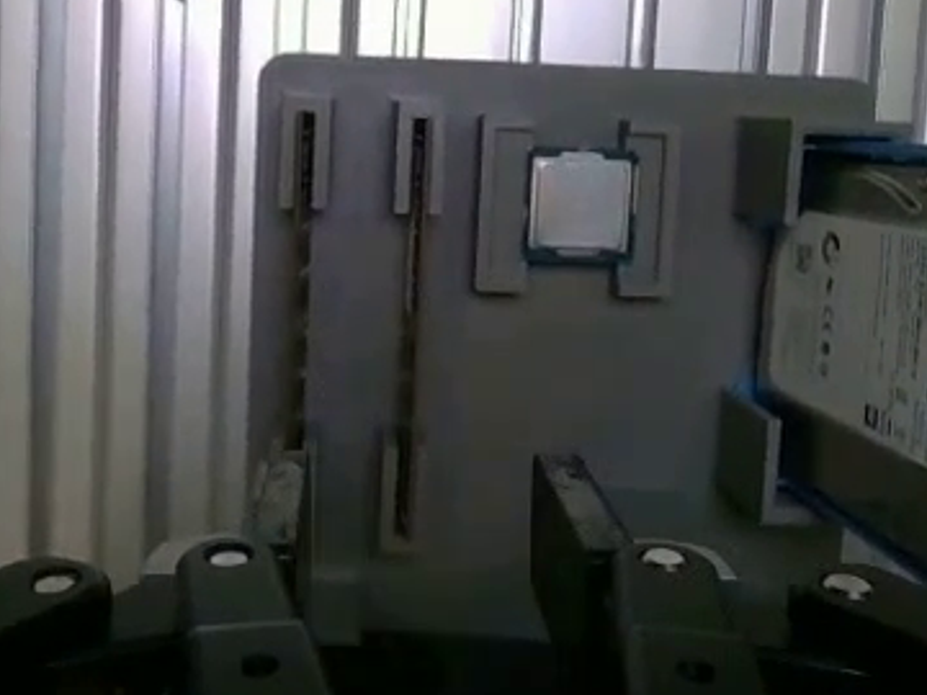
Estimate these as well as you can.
Operator: Is the small square silver processor chip small enough across to fit a 18 mm opening?
A) No B) Yes
Robot: A)
Operator: For this image, determine the depth of the small square silver processor chip.
A) 326 mm B) 211 mm
Robot: A)
